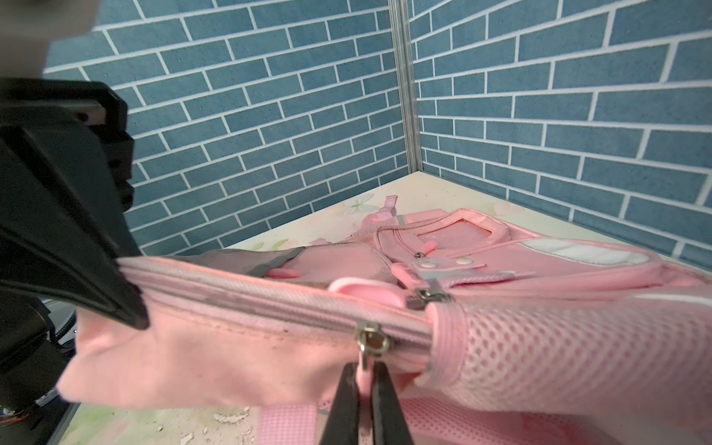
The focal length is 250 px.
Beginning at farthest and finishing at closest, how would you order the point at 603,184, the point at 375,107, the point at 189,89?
the point at 375,107
the point at 189,89
the point at 603,184

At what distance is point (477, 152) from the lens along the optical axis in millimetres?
561

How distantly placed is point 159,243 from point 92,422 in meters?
0.399

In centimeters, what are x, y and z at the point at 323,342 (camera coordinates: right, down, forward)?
(-1.4, 3.6, 8.8)

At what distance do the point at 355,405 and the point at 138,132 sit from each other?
2.224ft

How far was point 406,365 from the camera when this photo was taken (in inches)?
3.22

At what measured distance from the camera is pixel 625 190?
34.5 cm

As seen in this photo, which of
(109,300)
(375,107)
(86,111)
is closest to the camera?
(109,300)

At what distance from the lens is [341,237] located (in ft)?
1.702

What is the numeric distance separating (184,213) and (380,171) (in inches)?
20.71

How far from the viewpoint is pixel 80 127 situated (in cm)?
9.7

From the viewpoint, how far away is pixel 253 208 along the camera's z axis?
2.160 feet

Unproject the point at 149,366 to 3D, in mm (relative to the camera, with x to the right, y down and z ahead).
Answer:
(-84, 49, 99)

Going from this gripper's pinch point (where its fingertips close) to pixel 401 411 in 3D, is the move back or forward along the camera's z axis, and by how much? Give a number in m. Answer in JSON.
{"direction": "back", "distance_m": 0.023}

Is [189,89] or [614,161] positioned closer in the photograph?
[614,161]

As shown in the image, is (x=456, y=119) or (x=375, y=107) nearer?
(x=456, y=119)

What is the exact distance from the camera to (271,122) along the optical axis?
1.980 ft

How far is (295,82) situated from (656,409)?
689 mm

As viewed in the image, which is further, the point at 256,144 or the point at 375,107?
the point at 375,107

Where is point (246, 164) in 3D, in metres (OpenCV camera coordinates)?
(-0.284, -0.157, 0.613)

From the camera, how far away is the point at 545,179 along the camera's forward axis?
0.442m

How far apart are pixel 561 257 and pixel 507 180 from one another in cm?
30.8

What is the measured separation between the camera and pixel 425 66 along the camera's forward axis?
24.30 inches

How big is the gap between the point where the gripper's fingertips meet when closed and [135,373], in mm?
90

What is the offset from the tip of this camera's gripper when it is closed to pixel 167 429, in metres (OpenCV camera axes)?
(-0.206, 0.144, 0.169)

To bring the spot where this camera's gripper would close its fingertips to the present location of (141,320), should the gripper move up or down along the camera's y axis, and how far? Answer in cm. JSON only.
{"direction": "up", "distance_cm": 1.9}

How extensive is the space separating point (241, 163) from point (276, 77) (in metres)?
0.205
